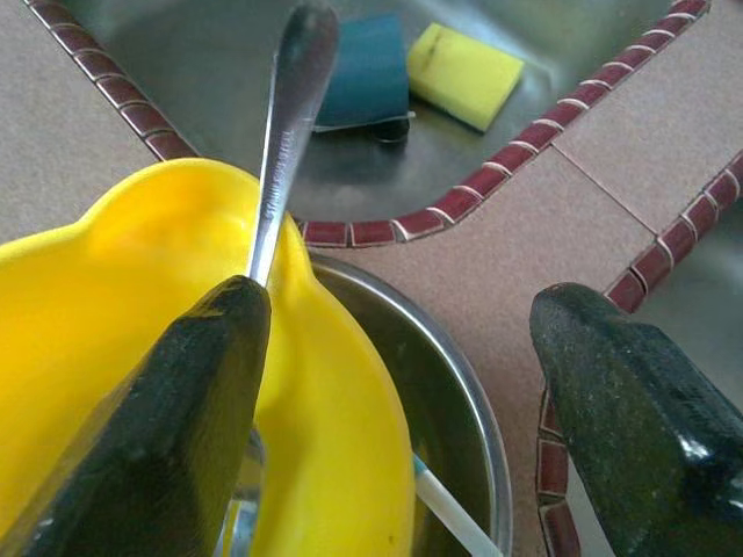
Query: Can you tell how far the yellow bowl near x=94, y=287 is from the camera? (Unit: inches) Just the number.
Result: 4.5
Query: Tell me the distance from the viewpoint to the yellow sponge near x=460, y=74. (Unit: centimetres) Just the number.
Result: 41.1
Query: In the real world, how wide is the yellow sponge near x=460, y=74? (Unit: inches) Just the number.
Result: 3.8
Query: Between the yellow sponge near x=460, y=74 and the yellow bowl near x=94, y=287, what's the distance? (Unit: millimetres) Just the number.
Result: 375
